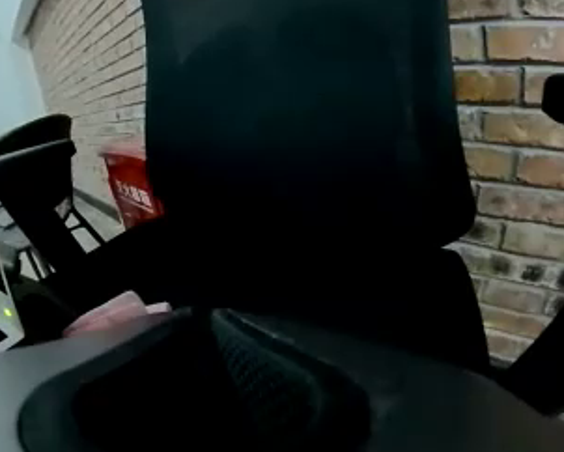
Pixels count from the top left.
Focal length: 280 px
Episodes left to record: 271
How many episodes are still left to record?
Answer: There are 271 episodes left to record.
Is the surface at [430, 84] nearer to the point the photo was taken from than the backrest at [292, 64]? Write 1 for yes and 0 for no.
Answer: 1
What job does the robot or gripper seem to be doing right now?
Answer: No clear task is visible; the camera is just facing an empty chair.
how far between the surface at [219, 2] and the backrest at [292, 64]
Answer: approximately 16 cm
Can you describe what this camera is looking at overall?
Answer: A dark office-style chair back fills the middle of the view, with a brick wall behind it. On the left there are another black chair, a red container with white writing on it, and something pink near the front. A dark, blurry shape takes up the bottom edge, probably part of the gripper.
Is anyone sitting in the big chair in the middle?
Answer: No, it's empty.
